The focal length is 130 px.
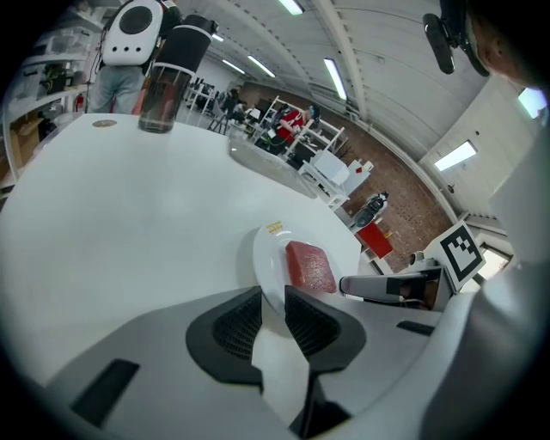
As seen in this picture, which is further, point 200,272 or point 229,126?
point 229,126

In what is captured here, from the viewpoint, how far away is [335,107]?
2935mm

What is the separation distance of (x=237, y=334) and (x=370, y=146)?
4385 mm

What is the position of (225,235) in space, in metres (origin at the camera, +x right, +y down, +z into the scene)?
(-0.057, 0.016, 0.147)

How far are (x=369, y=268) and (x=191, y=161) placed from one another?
367.2cm

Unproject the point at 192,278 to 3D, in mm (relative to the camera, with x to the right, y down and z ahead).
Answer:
(-69, 48, 94)

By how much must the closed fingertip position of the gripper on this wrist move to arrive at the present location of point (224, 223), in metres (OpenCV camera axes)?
(-0.070, -0.051, 0.047)

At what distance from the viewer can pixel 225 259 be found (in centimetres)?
12.6

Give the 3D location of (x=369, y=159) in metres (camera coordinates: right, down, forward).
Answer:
(2.593, -1.703, 2.894)

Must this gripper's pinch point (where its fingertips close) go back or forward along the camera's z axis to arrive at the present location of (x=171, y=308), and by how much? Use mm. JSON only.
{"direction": "back", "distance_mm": 42}

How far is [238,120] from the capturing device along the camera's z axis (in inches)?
121.65

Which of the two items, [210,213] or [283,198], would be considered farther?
[283,198]

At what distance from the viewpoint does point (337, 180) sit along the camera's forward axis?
149.2 centimetres

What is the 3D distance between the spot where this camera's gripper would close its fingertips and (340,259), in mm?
233

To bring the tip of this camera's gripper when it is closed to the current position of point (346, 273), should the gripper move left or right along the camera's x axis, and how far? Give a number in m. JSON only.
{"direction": "right", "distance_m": 0.152}

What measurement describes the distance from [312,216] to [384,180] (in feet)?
12.65

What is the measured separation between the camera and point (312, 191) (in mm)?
542

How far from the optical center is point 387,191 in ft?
9.04

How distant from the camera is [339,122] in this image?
10.225 ft

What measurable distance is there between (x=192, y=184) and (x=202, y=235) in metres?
0.09

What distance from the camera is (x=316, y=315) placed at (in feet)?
0.22

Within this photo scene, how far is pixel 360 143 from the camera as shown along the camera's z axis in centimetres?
293.0

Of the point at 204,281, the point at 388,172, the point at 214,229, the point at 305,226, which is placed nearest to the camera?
the point at 204,281

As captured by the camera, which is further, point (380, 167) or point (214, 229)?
point (380, 167)

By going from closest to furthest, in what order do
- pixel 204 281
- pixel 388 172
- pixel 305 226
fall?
pixel 204 281
pixel 305 226
pixel 388 172

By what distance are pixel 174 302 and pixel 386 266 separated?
4.30m

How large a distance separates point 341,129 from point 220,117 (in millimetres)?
2896
